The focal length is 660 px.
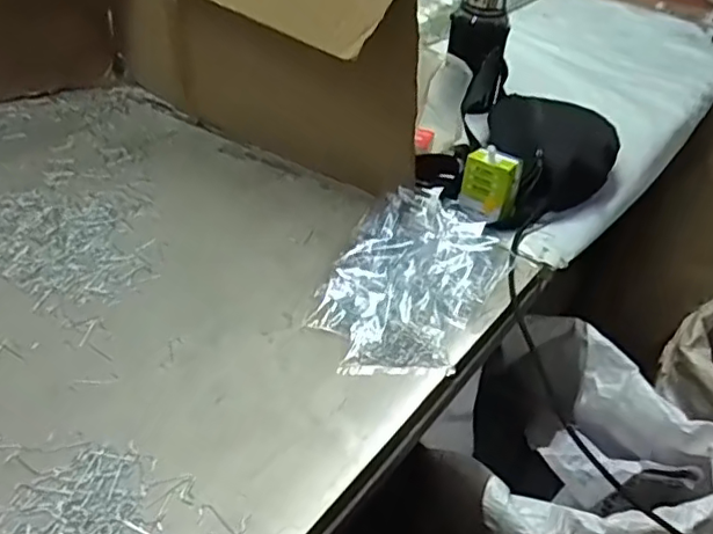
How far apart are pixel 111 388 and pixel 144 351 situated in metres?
0.047

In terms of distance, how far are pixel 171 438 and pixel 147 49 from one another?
0.669 m

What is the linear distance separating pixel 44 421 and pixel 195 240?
24.3 cm

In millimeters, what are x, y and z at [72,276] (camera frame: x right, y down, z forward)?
(-264, 9, 646)

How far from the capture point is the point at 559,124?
2.947 feet

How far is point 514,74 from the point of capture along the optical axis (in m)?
1.152

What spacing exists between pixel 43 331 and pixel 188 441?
183mm

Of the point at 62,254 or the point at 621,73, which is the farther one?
the point at 621,73

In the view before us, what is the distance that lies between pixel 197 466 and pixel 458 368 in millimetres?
224

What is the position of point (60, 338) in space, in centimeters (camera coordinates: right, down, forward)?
(-24.7, 6.1, 57.8)

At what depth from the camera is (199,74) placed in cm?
89.9

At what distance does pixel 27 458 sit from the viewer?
481mm

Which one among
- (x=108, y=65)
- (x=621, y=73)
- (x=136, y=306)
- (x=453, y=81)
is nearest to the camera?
(x=136, y=306)

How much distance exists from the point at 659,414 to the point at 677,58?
97.6 centimetres

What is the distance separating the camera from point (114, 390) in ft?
1.742

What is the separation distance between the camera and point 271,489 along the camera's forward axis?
0.465 m

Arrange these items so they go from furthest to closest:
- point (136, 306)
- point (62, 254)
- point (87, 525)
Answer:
point (62, 254)
point (136, 306)
point (87, 525)

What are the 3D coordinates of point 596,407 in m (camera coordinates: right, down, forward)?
(0.273, 0.159, 0.731)

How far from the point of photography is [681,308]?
4.830ft

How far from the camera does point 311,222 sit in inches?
28.94

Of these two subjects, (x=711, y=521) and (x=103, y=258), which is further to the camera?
(x=103, y=258)

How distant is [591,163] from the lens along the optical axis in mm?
796
